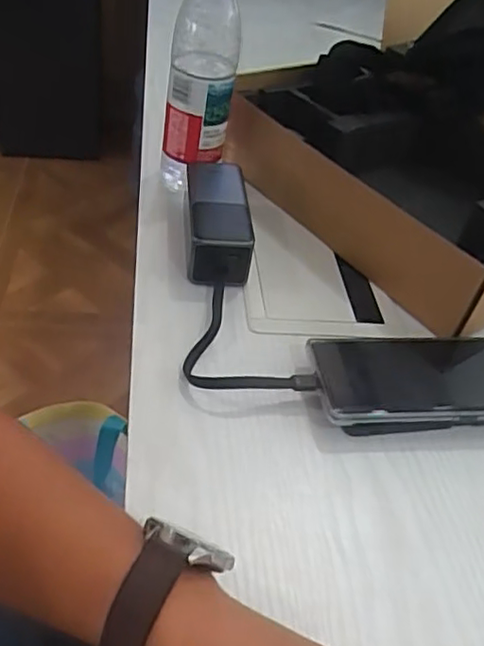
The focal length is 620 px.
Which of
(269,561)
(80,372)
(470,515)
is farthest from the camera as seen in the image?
(80,372)

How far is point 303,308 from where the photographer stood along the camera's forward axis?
1.722 feet

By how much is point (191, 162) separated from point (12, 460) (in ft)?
1.155

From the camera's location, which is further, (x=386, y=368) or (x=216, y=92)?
(x=216, y=92)

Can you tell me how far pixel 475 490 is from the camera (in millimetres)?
430

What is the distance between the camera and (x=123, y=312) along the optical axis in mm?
1391

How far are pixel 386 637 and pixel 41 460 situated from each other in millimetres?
210

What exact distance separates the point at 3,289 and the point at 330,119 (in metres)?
1.052

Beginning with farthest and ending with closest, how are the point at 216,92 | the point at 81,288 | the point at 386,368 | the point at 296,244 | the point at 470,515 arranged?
1. the point at 81,288
2. the point at 296,244
3. the point at 216,92
4. the point at 386,368
5. the point at 470,515

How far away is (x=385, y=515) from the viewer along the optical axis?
407 millimetres

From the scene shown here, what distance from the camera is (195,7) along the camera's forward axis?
541mm

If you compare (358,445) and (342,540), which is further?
(358,445)

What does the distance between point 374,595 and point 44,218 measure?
1434 mm

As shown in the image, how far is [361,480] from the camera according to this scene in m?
0.424

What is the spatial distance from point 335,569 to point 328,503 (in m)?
0.042

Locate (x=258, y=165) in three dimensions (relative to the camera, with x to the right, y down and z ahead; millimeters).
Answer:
(17, -162, 634)

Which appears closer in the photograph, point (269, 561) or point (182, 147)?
point (269, 561)

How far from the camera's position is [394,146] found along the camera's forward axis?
687 mm

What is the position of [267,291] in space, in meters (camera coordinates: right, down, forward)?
(0.022, -0.027, 0.531)

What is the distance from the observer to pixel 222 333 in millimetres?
492

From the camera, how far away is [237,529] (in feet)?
1.262

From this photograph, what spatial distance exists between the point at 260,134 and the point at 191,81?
0.317ft

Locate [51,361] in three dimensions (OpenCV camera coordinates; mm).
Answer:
(-414, 84, 1346)
